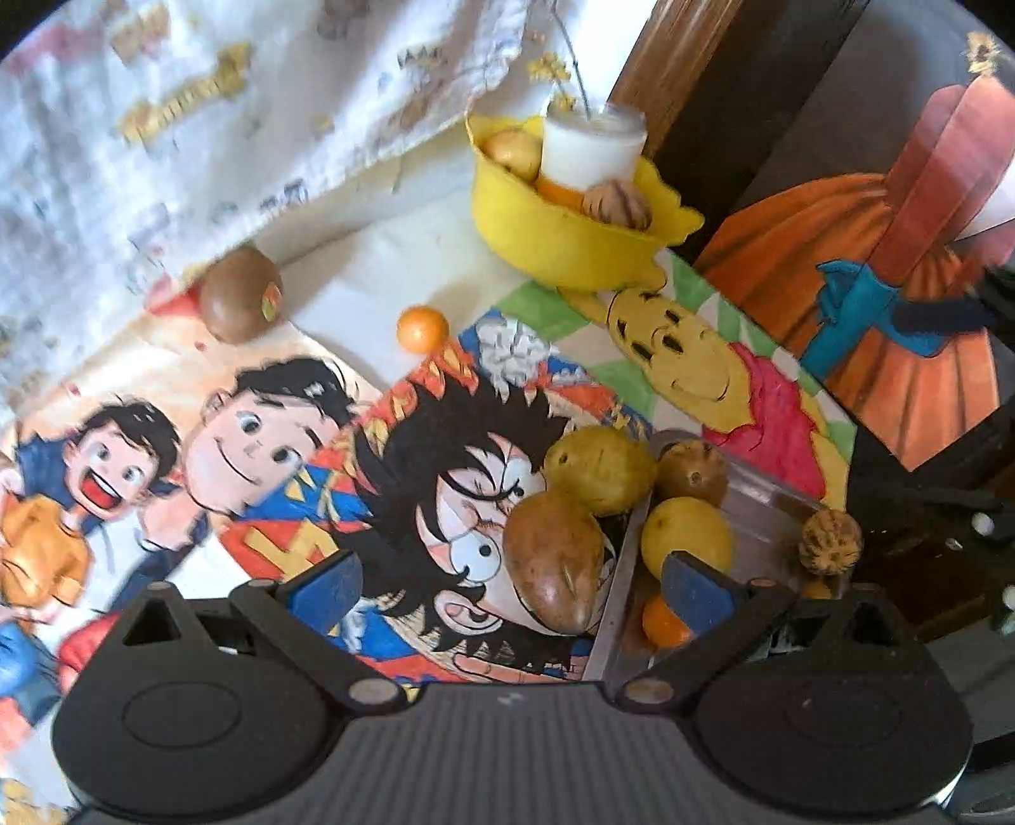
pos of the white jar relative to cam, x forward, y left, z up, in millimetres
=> 296, -62, 214
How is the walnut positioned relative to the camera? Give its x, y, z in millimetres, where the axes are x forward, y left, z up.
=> 278, -234, -75
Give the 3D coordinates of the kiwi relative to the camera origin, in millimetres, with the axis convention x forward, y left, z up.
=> 243, 163, 83
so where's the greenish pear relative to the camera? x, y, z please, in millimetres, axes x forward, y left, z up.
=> 251, -48, -17
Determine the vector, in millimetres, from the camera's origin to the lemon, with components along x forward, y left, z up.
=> 245, -97, -54
